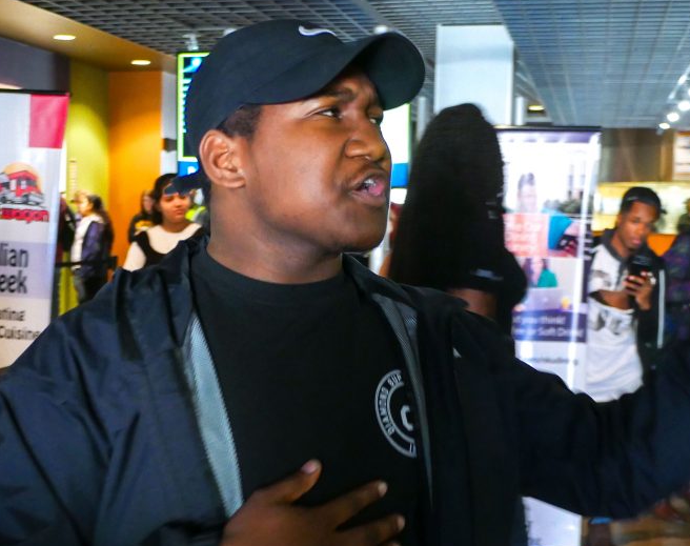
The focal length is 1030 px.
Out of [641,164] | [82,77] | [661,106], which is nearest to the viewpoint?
[661,106]

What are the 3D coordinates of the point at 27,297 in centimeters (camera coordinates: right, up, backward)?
(-173, -13, -572)

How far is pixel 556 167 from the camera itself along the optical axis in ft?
16.1

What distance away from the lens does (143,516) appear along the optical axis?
1128 mm

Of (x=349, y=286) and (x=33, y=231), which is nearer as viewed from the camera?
(x=349, y=286)

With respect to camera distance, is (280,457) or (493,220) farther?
(493,220)

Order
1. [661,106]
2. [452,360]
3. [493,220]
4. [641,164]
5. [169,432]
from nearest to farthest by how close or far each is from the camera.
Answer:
[169,432] → [452,360] → [493,220] → [661,106] → [641,164]

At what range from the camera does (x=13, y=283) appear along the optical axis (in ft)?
18.9

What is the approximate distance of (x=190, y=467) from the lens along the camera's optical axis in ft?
3.68

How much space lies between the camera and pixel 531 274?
4.98 m

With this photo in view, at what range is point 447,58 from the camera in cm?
679

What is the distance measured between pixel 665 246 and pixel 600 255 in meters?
10.7

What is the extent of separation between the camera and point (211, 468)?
113cm

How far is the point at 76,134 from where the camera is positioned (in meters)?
15.5

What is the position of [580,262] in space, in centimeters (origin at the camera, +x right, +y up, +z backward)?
(113, 5, -494)

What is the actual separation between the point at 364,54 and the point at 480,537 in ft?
2.09

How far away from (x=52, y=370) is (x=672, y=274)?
5.17m

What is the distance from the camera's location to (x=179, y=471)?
112cm

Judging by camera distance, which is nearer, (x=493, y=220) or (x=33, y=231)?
(x=493, y=220)

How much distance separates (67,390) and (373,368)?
1.21ft

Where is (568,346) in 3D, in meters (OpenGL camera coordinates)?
(1.08, -0.36, -4.95)

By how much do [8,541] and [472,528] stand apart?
544mm

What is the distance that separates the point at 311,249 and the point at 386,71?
27 centimetres
